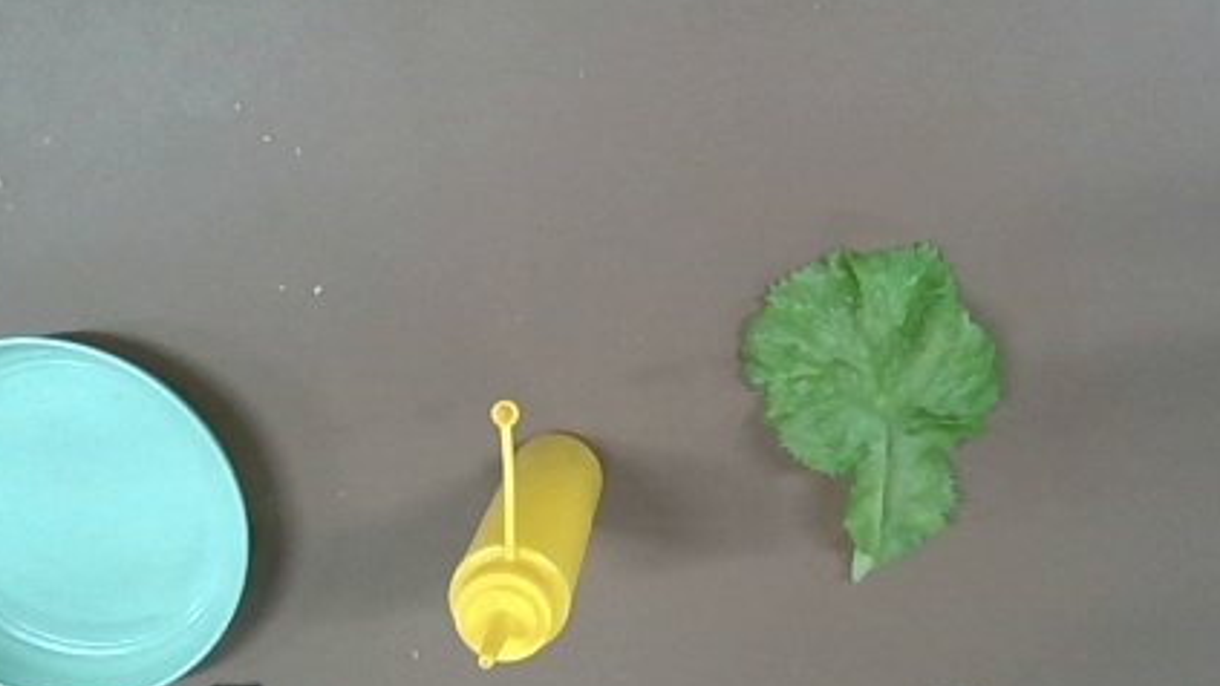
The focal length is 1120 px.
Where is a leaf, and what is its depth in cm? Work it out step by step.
Pixel: (866, 358)
Endpoints: (813, 262), (950, 509)
Size in pixels = √((950 − 813)² + (509 − 262)²) = 282 px
True size ≈ 14.4 cm
Distance = focal length × true size ÷ size in pixels = 1120 × 14.4 ÷ 282 = 57.2 cm
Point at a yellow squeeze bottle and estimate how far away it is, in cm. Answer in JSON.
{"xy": [514, 580], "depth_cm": 28.7}
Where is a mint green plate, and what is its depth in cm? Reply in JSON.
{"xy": [53, 517], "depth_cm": 57.7}
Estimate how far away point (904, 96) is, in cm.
52.3
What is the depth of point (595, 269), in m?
0.55
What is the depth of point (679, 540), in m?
0.57
